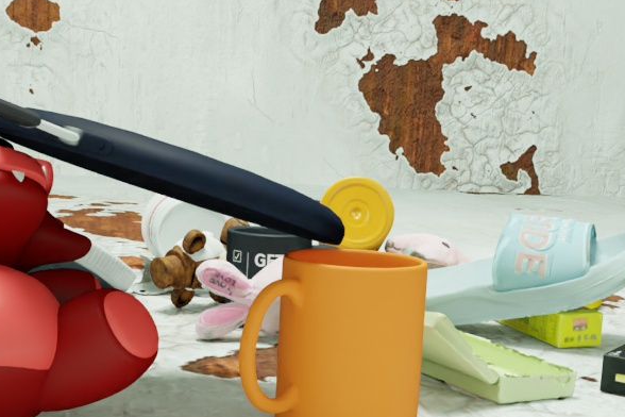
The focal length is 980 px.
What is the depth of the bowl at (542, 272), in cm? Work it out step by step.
Endpoints: (492, 265), (605, 299)
Actual size ≈ 12.0 cm
Size in pixels = √((605 - 492)² + (299 - 265)²) = 118 px
Distance from the camera = focal length · actual size / size in pixels = 980 · 12.0 / 118 = 99.7 cm
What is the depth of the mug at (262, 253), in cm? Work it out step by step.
Endpoints: (308, 240), (266, 334)
Actual size ≈ 8.6 cm
Size in pixels = √((308 - 266)² + (334 - 240)²) = 103 px
Distance from the camera = focal length · actual size / size in pixels = 980 · 8.6 / 103 = 81.8 cm
